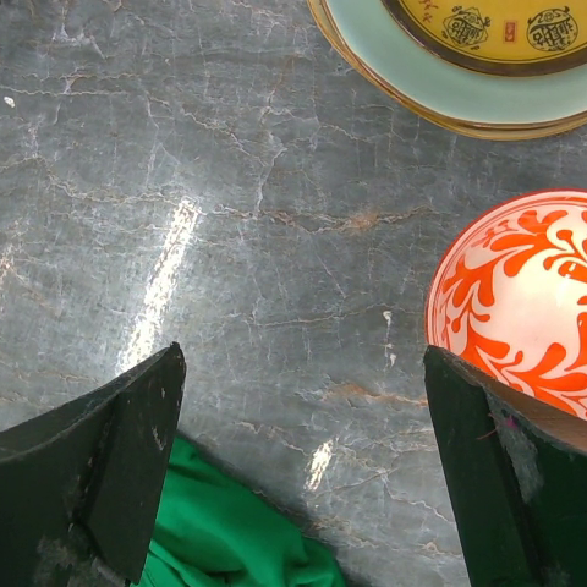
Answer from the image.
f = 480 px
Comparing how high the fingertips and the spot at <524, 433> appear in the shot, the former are higher.
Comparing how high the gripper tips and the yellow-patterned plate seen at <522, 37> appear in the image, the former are lower.
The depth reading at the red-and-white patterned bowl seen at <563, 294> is 24.9 cm.
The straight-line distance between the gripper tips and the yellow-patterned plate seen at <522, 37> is 19.6 cm.
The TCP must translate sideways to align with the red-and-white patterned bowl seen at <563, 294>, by 13.5 cm to the right.
